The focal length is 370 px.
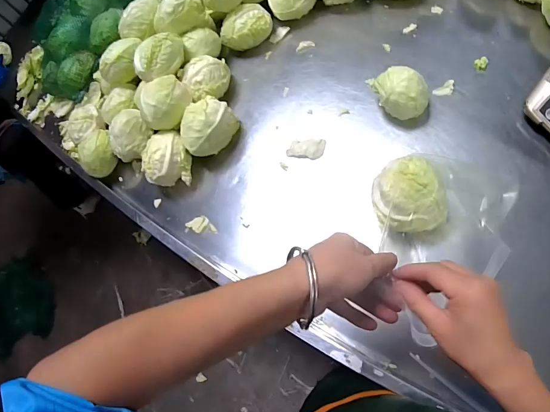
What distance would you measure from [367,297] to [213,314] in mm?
160

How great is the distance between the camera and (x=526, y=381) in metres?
0.213

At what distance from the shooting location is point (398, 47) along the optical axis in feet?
2.154

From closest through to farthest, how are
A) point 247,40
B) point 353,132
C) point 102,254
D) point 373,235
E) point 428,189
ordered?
point 428,189
point 373,235
point 353,132
point 247,40
point 102,254

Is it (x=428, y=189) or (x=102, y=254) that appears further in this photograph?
(x=102, y=254)

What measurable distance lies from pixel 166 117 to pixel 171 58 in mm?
127

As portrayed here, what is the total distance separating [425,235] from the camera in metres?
0.500

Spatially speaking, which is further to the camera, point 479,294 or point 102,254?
point 102,254

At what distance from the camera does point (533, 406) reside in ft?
0.673

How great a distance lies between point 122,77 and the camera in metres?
0.735

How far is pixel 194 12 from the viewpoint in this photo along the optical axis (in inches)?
26.96

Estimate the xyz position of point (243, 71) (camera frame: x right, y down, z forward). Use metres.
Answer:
(-0.079, -0.288, 0.762)

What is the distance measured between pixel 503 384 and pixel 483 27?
0.707 meters

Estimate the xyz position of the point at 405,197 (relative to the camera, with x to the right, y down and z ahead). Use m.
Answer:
(0.170, -0.013, 0.467)

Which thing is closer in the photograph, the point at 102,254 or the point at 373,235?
the point at 373,235

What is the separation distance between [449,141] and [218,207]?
0.416 meters

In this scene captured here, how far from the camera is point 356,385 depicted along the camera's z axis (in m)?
0.501

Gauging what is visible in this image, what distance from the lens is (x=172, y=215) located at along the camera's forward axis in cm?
69.5

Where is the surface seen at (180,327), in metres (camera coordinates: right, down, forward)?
(-0.062, 0.073, 0.221)

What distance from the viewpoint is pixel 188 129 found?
0.631 meters

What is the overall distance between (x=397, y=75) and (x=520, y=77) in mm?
265

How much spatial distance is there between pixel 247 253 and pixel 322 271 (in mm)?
366

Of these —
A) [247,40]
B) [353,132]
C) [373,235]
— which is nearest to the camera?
[373,235]
